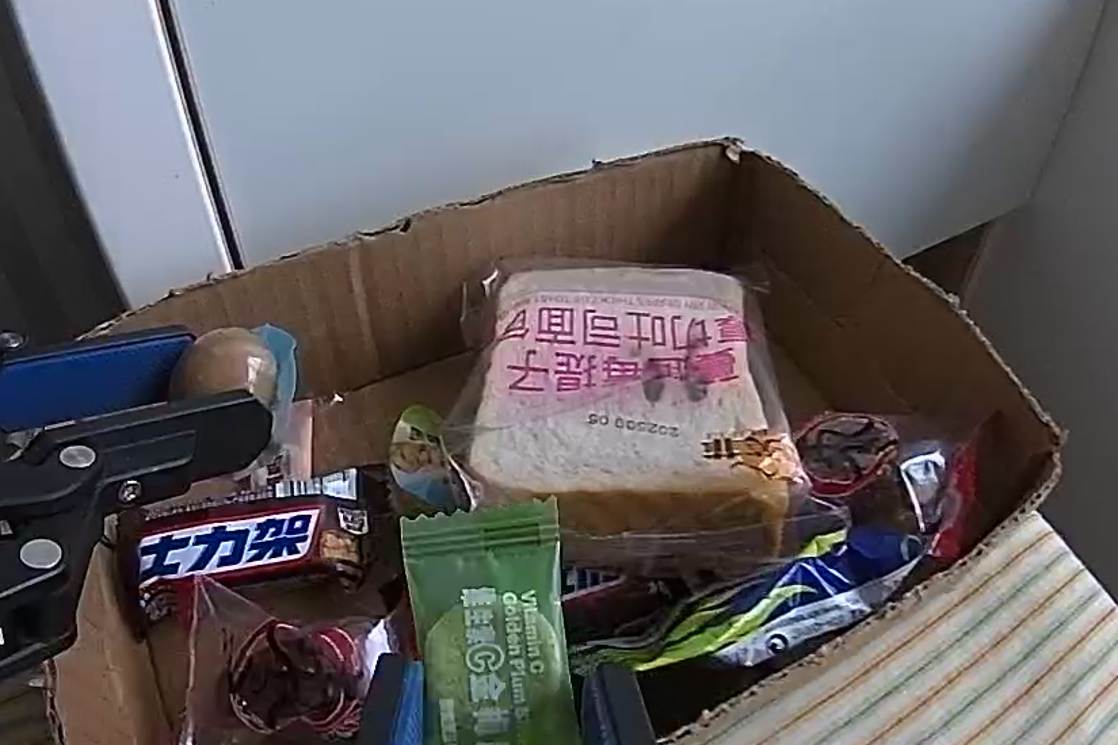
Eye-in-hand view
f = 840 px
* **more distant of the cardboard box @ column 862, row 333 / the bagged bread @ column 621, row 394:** cardboard box
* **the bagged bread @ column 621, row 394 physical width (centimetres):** 8.5
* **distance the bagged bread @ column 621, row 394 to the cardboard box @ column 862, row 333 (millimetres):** 100
